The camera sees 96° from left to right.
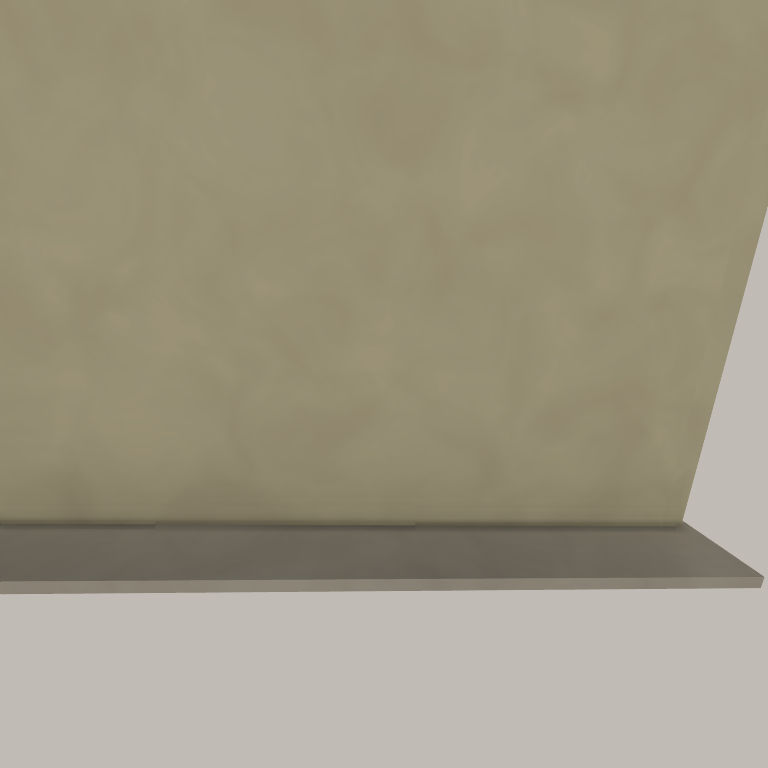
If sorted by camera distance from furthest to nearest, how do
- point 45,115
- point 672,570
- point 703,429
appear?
1. point 703,429
2. point 672,570
3. point 45,115

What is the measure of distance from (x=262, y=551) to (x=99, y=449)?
75.7 cm

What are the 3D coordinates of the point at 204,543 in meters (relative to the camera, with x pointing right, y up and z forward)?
(-0.698, -0.620, 1.341)

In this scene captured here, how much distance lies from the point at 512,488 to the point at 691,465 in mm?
799

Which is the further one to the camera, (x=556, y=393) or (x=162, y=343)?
(x=556, y=393)

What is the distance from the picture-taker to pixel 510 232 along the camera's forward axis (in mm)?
1250

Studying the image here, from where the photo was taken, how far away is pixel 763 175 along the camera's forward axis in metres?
1.252

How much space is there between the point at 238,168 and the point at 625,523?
6.963 feet

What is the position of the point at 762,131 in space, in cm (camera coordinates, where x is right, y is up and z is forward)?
(133.6, 89.1, 121.8)

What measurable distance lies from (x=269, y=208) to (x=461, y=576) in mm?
1458

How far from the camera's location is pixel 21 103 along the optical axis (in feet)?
3.552

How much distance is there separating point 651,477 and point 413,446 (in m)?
1.069

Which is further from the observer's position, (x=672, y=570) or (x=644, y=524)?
(x=644, y=524)

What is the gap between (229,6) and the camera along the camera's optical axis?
105.5 cm

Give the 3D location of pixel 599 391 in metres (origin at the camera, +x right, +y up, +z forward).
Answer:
(0.881, -0.031, 1.410)

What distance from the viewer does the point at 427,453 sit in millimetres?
1432

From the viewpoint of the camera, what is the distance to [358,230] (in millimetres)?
1221

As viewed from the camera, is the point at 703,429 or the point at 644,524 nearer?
the point at 703,429

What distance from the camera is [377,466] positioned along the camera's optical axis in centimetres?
143.3

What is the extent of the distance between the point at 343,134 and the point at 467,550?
1.577 meters

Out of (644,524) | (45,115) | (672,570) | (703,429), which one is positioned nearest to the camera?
(45,115)

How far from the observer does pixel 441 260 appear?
125.9 centimetres

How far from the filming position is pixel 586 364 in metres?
1.380
